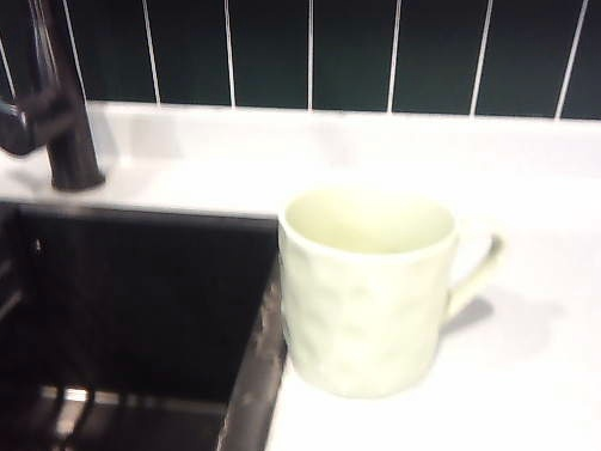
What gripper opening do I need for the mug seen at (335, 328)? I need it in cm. 11.1 cm
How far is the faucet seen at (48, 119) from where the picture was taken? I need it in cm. 46.1 cm
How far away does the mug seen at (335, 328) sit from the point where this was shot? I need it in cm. 26.7 cm
